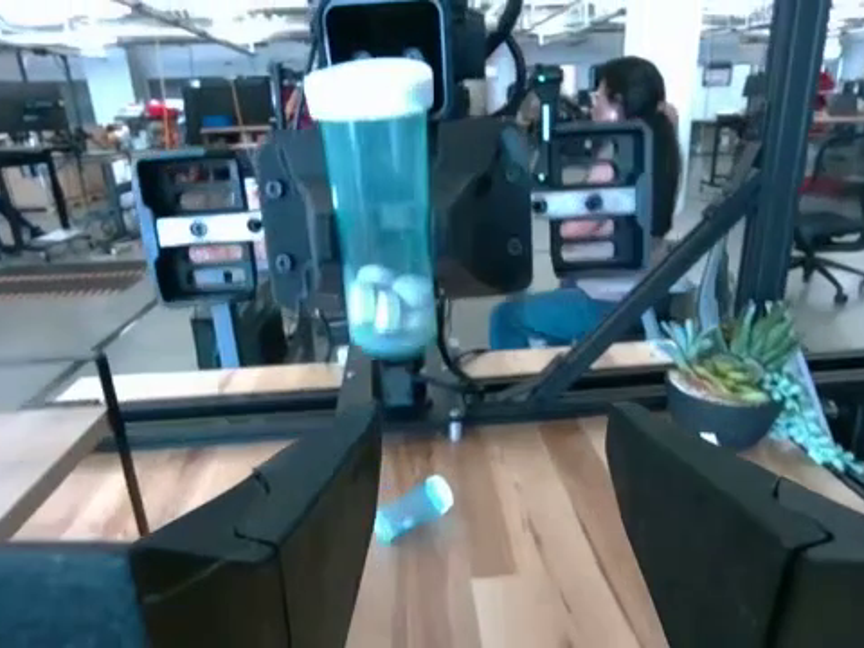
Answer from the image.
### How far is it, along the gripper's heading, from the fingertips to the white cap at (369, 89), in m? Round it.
About 0.03 meters

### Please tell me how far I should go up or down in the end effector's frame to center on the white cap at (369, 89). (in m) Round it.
0.06 meters up

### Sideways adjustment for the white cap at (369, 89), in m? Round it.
0.03 meters to the left

